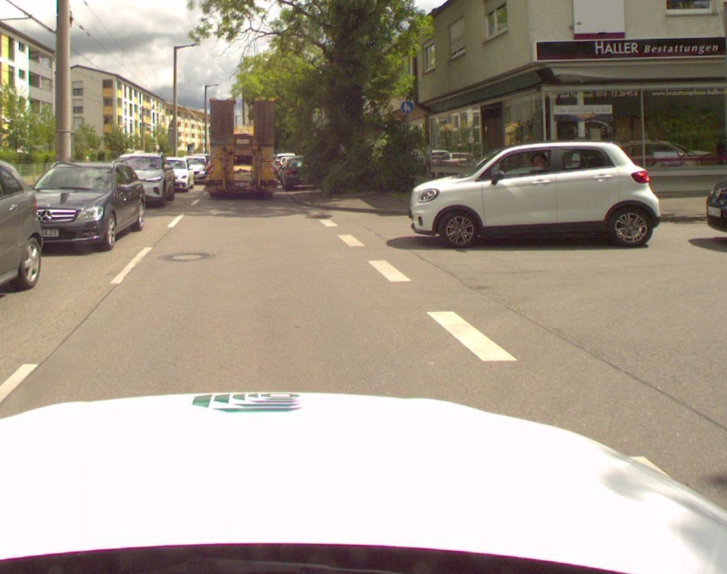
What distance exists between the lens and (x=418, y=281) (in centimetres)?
809

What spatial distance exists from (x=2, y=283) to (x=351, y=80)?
631 inches

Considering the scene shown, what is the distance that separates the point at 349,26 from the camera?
22.3 m

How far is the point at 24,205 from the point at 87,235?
2763 millimetres

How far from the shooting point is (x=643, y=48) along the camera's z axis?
17.1 meters

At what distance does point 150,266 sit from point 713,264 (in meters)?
7.21

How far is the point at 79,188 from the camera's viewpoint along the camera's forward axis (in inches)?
476

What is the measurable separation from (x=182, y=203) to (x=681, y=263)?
15703 millimetres

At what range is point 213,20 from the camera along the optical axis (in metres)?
25.4

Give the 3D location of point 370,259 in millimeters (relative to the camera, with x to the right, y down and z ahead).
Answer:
(28, -400, 9670)

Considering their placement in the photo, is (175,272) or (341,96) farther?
(341,96)

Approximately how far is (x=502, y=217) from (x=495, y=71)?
33.4 ft

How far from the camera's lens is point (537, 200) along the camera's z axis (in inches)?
413

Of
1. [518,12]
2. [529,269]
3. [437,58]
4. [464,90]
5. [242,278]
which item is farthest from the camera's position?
[437,58]

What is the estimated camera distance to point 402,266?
905 cm

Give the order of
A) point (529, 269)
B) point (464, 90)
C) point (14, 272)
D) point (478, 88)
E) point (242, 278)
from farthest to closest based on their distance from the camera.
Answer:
point (464, 90), point (478, 88), point (529, 269), point (242, 278), point (14, 272)

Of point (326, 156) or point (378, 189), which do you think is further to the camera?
point (326, 156)

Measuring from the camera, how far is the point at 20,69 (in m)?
57.1

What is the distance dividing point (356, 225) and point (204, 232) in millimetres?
3260

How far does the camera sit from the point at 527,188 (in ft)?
34.3

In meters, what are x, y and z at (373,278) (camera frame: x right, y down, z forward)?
(0.05, -0.11, 8.27)

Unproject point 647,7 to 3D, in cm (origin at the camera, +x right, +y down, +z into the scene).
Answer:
(698, -691, 1709)

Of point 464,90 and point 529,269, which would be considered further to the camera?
point 464,90
